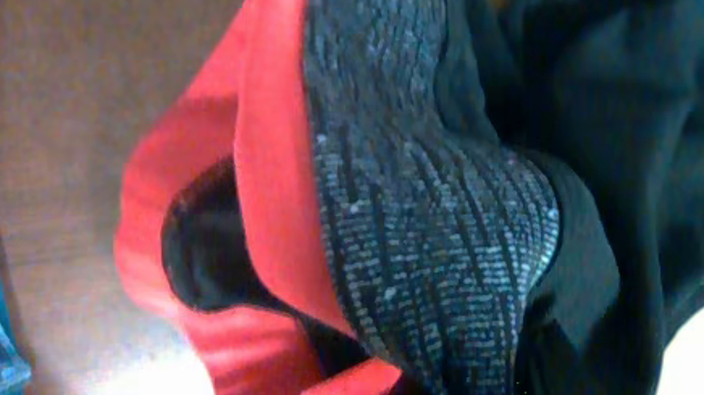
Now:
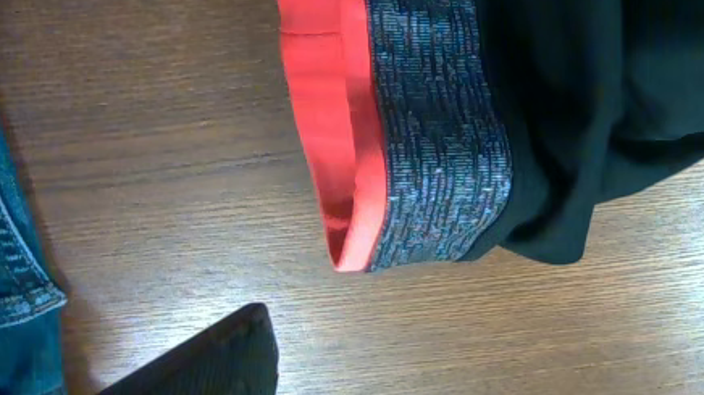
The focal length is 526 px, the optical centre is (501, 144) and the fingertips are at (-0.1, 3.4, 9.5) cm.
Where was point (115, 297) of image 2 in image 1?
[78, 366]
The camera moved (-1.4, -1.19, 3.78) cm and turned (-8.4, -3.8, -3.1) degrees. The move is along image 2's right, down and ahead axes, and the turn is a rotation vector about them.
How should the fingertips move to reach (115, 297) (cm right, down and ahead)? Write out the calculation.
Match in image 1: (78, 366)
Lens distortion: small
With the camera's turn undone = (78, 366) rotated by (8.4, 3.8, 3.1) degrees = (141, 252)
Disparity in y = 252 - 297 = -45 px
Pixels from centre = 252 - 144 = 108 px
Depth = (focal length * move down - pixels from centre * move ahead) / disparity = (526 * (-1.19) - 108 * 3.78) / (-45) = (-625.94 - 408.24) / (-45) = -1034.18 / (-45) = 23.0 cm
Right of the camera ~ -17.2 cm
Down from the camera ~ 6.7 cm
Offset = (right, down, depth) - fingertips = (-17.2, 6.7, 23.0) - (-0.1, 3.4, 9.5) = (-17.1, 3.3, 13.5) cm
Between the fingers? no
